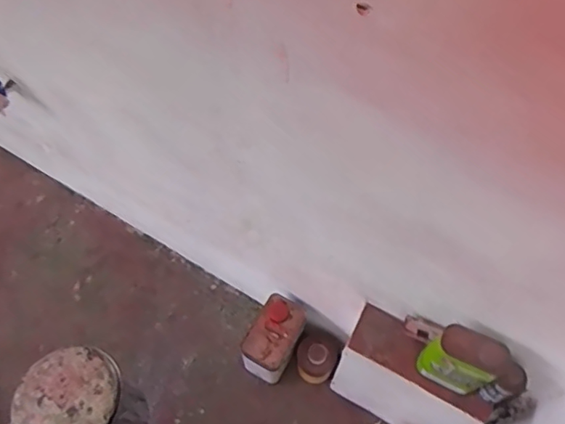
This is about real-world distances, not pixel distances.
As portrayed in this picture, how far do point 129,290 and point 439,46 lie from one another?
1353 mm

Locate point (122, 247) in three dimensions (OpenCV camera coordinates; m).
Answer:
(-0.529, 0.116, 1.734)

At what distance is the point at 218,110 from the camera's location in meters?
0.863

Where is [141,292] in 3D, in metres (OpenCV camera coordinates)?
(-0.445, 0.257, 1.663)

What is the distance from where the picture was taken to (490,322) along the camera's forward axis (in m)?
0.943

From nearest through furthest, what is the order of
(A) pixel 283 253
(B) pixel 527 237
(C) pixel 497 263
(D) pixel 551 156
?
(D) pixel 551 156 → (B) pixel 527 237 → (C) pixel 497 263 → (A) pixel 283 253

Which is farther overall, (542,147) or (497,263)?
(497,263)

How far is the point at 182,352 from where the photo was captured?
1.580 meters

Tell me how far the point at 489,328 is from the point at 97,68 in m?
1.026

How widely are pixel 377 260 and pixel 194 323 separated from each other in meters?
0.804

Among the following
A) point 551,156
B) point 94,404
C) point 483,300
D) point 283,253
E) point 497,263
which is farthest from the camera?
point 283,253

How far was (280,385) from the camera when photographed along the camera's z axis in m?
1.489

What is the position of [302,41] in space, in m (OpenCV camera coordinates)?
(0.025, -0.212, 0.652)

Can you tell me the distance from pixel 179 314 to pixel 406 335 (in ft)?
2.640

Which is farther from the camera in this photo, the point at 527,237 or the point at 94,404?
the point at 527,237

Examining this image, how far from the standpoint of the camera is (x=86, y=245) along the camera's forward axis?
181.8 cm

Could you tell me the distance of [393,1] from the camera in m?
0.523

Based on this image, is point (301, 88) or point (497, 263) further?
point (497, 263)

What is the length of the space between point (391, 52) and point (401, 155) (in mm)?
167

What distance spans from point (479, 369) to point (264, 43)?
65.4 centimetres

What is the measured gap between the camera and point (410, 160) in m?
0.712

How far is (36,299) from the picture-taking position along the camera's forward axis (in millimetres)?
1741

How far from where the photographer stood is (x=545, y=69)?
0.522 meters
